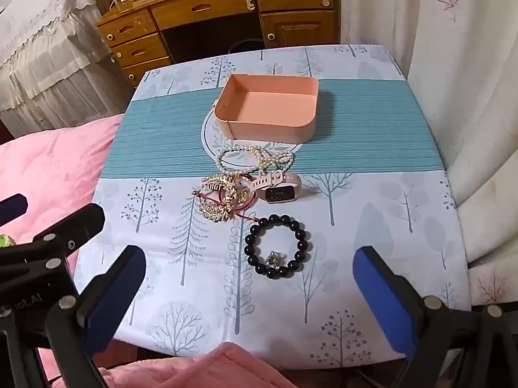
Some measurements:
To keep the part of the tree-print cloth located at (370, 170) in view, which half of the photo should you cover, the right or left?
(A) left
(B) right
=> A
After turning this image 90 degrees to the right, is the tree-print cloth located at (370, 170) in the bottom or top half?
(A) top
(B) bottom
=> B
